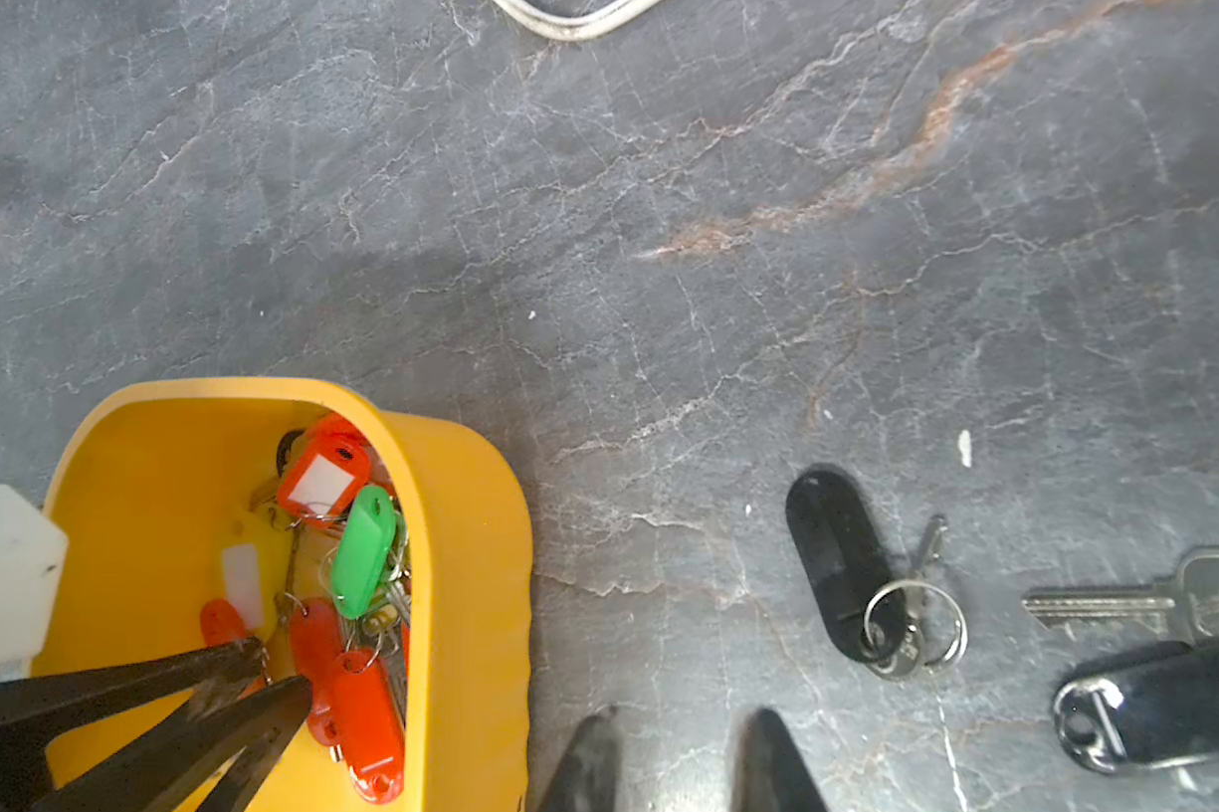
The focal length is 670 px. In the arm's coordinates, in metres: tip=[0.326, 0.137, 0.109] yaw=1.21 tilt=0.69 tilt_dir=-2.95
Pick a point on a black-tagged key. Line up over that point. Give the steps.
Black-tagged key: pixel (839, 559)
Where the gripper would land: (823, 583)
Error right in the image ≈ 0.005 m
Error up in the image ≈ 0.006 m
Image right, in the arm's axes = (cos(yaw), sin(yaw)) = (cos(1.21), sin(1.21)) = (0.353, 0.936)
Image up, in the arm's axes = (-sin(yaw), cos(yaw)) = (-0.936, 0.353)
Move = error right × image right + error up × image up = 0.005 × (0.353, 0.936) + 0.006 × (-0.936, 0.353) = (-0.004, 0.007) m
Target = tip + move = (0.326, 0.137) + (-0.004, 0.007) = (0.322, 0.144) m
Distance to move = √((-0.004)² + 0.007²) = 0.008 m
Lined up before moving (within 0.02 m)? 0.008 < 0.02, so yes
